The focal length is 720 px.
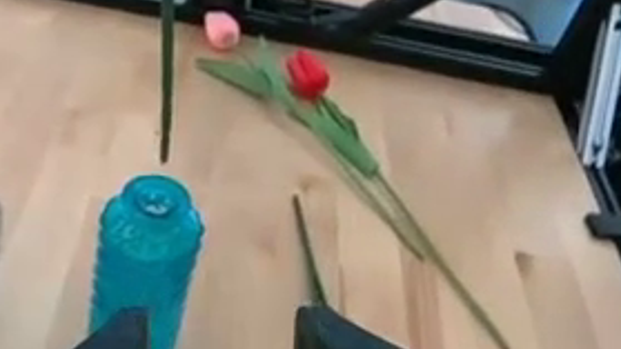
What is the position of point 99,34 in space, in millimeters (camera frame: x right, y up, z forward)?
(-212, 142, 711)

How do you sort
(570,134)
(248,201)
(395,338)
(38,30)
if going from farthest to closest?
(570,134)
(38,30)
(248,201)
(395,338)

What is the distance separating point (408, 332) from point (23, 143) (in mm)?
330

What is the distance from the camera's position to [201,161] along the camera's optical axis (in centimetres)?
60.1

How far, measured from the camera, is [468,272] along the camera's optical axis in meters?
0.584

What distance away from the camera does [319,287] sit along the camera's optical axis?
51.6 centimetres

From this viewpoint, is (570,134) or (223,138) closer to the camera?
(223,138)

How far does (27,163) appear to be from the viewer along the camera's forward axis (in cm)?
54.1

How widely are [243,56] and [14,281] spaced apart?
1.204ft

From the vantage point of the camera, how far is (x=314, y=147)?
0.656 meters

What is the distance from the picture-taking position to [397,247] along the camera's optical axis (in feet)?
1.917

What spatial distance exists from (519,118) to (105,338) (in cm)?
74.0

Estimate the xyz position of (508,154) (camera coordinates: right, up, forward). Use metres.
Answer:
(0.179, 0.017, 0.730)

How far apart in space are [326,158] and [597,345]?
0.822 ft

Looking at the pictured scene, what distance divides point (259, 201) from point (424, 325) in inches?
6.18

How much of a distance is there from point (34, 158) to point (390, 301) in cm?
29.4

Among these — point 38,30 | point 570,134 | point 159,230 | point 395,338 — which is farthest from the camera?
point 570,134

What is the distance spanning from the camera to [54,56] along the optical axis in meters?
0.661

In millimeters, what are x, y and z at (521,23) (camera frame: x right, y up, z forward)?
(242, 177, 939)

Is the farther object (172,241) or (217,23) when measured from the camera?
(217,23)

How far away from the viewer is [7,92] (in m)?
0.604

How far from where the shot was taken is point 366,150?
25.93 inches

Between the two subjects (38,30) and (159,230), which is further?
(38,30)
